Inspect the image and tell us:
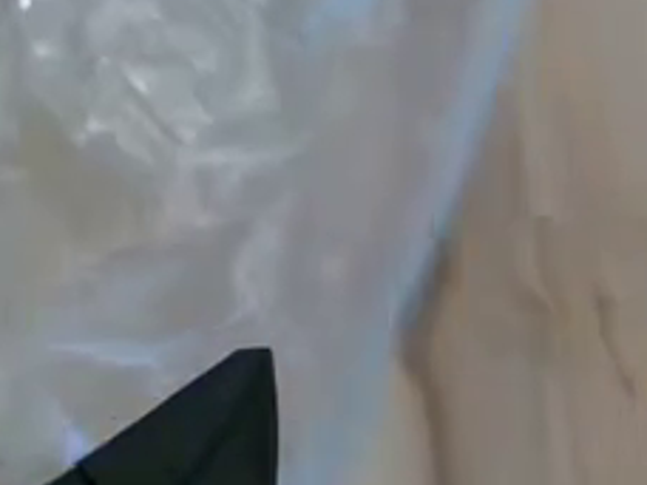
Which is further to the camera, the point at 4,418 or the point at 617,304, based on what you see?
the point at 617,304

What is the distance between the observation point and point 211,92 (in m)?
0.217

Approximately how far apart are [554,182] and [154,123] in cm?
9.5

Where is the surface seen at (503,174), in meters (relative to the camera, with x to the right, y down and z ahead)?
(0.043, -0.016, 0.219)

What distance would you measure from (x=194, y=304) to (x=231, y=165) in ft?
0.112

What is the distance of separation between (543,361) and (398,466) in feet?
0.133

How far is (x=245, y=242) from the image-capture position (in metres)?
0.202

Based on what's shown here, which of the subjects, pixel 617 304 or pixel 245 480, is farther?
pixel 617 304

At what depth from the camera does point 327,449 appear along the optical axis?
0.186 metres

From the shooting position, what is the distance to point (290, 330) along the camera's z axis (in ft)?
0.641

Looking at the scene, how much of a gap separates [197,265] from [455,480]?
70 millimetres

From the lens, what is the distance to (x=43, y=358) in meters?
0.186

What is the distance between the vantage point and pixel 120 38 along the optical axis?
219 mm

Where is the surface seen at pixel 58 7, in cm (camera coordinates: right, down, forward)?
(-6.1, -5.5, 22.0)

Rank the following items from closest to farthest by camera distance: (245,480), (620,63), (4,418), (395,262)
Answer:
(245,480) < (4,418) < (395,262) < (620,63)

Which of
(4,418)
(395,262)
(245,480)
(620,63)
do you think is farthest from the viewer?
(620,63)

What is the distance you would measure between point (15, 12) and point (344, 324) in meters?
0.105

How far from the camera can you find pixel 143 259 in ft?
0.647

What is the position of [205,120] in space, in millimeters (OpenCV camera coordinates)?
(-26, -28, 213)

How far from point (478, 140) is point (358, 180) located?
0.106 ft

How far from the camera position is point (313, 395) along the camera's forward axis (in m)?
0.190

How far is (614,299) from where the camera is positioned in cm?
20.9
